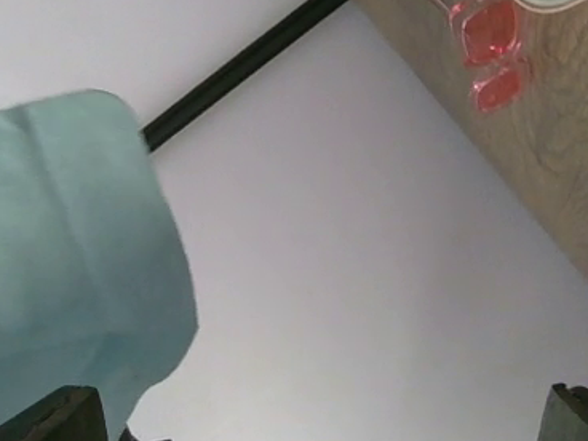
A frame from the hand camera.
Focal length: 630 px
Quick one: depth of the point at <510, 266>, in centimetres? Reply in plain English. The distance between the lens and the point at <510, 266> is 80.0 cm.
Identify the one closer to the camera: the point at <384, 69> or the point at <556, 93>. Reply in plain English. In the depth comparison of the point at <384, 69> and the point at <556, 93>, the closer one is the point at <556, 93>.
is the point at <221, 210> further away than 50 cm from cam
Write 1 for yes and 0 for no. 1
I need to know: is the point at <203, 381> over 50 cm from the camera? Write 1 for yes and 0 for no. 1
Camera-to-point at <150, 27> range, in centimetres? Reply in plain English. The point at <150, 27> sits 79.1 cm from the camera.
